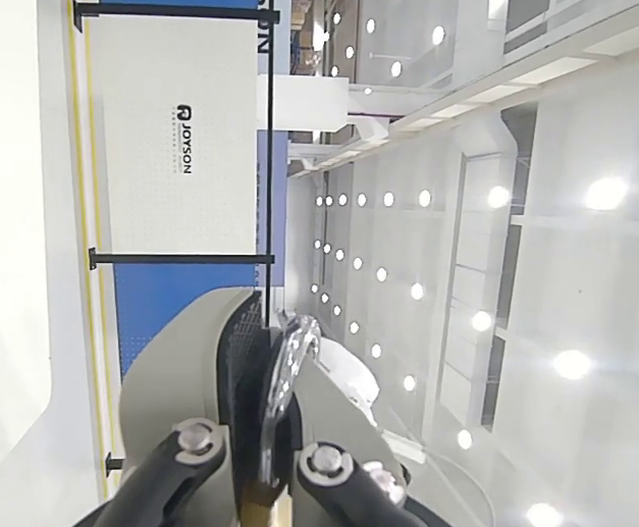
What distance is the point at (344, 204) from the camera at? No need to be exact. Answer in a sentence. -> In this image, the depth of the point at (344, 204) is roughly 1340 cm.
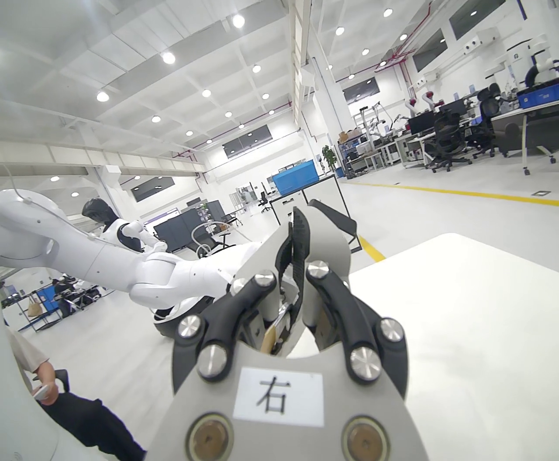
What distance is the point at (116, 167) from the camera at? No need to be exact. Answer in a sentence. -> In this image, the depth of the point at (116, 167) is roughly 549 cm.
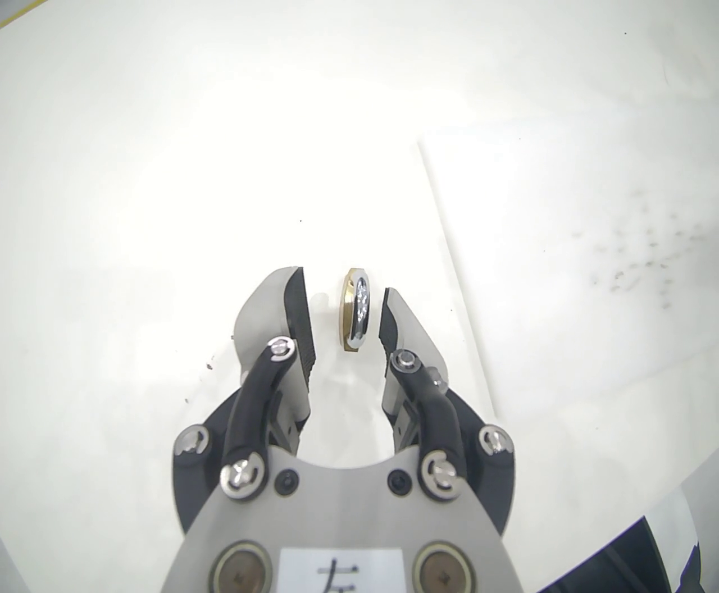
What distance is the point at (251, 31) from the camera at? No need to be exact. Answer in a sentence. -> In this image, the depth of the point at (251, 31) is roughly 18 cm.
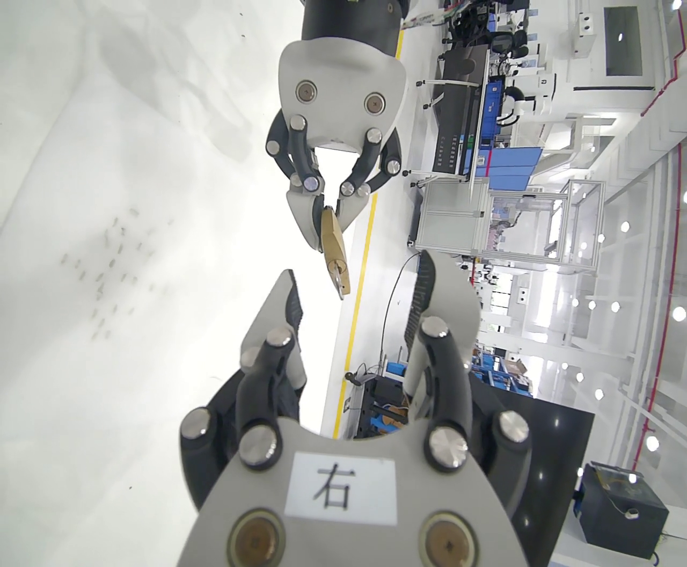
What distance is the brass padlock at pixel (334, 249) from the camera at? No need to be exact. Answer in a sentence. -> In this image, the depth of the brass padlock at pixel (334, 249) is roughly 16 cm.
